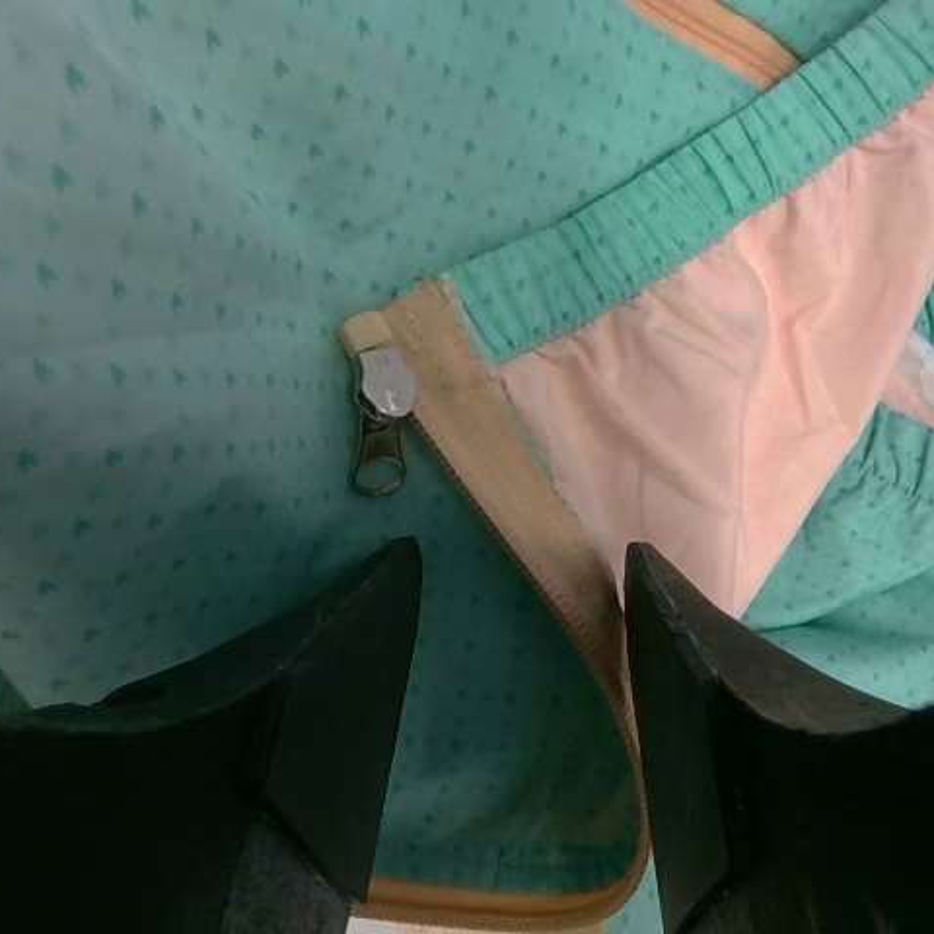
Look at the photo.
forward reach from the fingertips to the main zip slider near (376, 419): 0.9 centimeters.
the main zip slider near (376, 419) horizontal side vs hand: Left.
